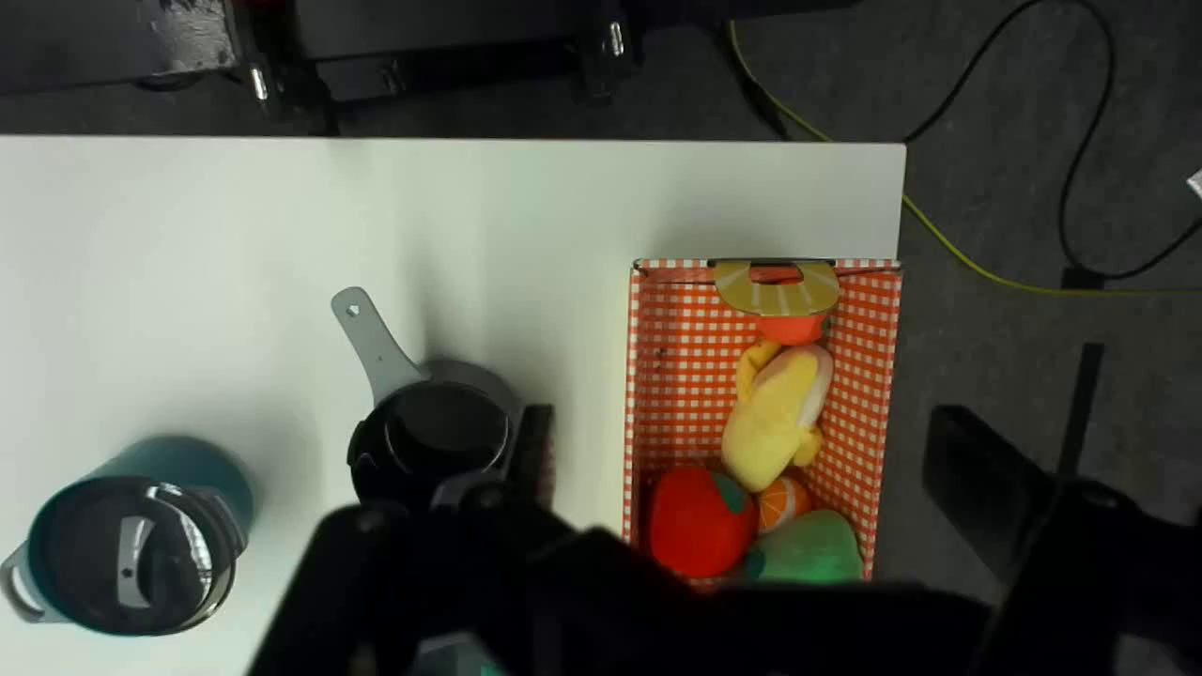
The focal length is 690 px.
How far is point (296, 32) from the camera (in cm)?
42.5
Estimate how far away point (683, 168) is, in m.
0.511
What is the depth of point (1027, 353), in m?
1.440
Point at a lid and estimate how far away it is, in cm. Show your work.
Position in the image: (131, 545)
Opposite edges: (30, 555), (235, 555)
Apparent size = 235 − 30 = 205 px
Physical size ≈ 12.4 cm
Distance = focal length × physical size ÷ apparent size = 690 × 12.4 ÷ 205 = 41.7 cm
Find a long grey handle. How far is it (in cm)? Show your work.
Position in the image: (390, 369)
Opposite edges: (346, 288), (399, 388)
Apparent size = √((399 − 346)² + (388 − 288)²) = 113 px
Physical size ≈ 7.2 cm
Distance = focal length × physical size ÷ apparent size = 690 × 7.2 ÷ 113 = 44.0 cm
